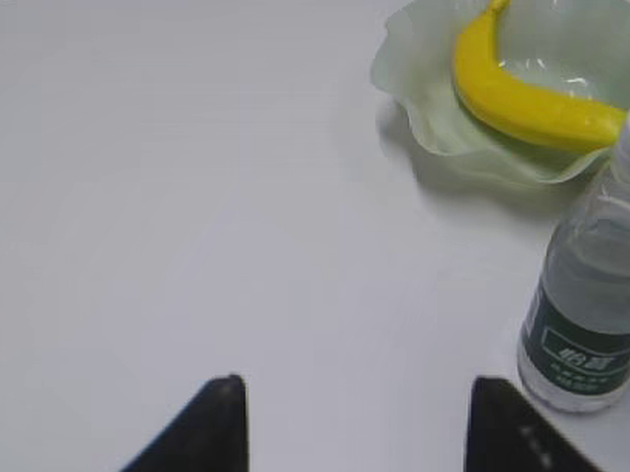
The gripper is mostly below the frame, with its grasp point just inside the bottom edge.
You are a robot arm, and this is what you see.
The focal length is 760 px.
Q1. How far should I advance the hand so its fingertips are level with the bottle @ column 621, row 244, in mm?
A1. 179 mm

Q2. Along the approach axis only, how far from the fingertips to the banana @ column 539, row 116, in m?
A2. 0.381 m

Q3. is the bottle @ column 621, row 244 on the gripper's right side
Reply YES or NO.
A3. YES

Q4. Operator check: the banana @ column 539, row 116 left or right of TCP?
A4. Right

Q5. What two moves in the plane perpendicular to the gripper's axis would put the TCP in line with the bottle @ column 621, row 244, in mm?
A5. Right 107 mm, down 38 mm

